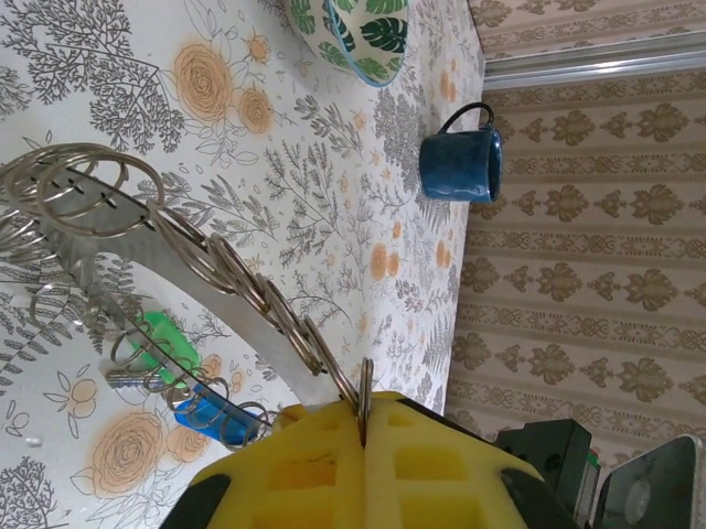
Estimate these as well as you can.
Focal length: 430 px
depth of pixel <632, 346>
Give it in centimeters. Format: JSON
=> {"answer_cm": 66.4}
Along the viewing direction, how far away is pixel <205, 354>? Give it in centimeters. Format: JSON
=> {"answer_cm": 24.9}
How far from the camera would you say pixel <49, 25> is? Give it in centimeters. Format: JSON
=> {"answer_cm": 16.5}
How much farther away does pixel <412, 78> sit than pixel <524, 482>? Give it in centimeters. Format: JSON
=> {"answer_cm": 43.3}
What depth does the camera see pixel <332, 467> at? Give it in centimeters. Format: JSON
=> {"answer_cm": 6.8}
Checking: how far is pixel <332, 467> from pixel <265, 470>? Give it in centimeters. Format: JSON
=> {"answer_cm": 1.1}
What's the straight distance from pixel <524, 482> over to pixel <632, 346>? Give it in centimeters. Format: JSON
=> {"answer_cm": 73.4}
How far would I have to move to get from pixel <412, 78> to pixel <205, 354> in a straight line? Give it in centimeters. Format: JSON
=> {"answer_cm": 39.3}
